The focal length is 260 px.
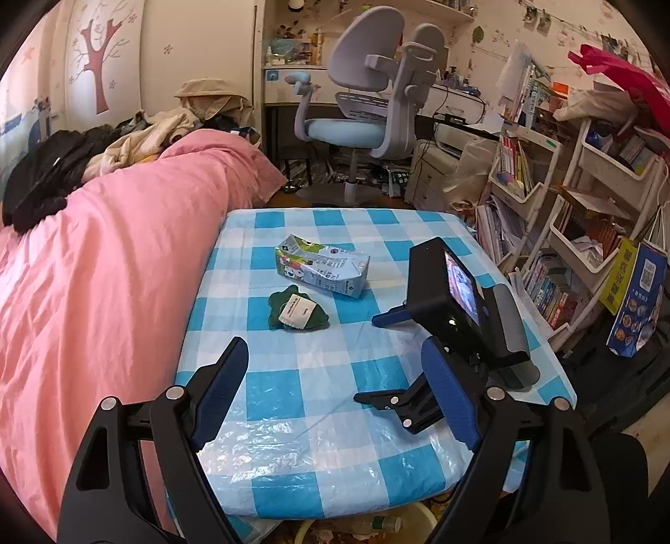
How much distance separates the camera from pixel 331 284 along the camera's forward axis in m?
0.326

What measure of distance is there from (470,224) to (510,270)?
30.1cm

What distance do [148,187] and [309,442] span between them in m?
0.565

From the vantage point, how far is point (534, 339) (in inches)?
11.35

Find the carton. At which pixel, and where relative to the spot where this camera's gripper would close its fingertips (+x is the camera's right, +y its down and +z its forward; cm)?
(322, 270), offset (-1.3, -3.8, 19.9)

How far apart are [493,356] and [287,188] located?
1540 mm

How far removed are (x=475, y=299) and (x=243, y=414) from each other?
9.06 inches

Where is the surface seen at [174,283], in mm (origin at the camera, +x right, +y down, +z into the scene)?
(-205, 14, 289)

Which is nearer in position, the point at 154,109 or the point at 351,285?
the point at 351,285

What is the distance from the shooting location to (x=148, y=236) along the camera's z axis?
324 millimetres

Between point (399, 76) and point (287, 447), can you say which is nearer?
point (287, 447)

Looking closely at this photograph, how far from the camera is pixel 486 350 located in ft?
0.518

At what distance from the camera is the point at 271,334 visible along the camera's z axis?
28.6 cm

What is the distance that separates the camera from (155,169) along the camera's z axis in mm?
497

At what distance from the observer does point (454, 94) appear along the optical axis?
1050 mm

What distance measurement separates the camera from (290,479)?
16.6 centimetres

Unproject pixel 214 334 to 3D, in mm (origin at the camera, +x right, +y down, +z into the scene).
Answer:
(-139, 73, 274)

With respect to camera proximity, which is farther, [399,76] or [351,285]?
[399,76]
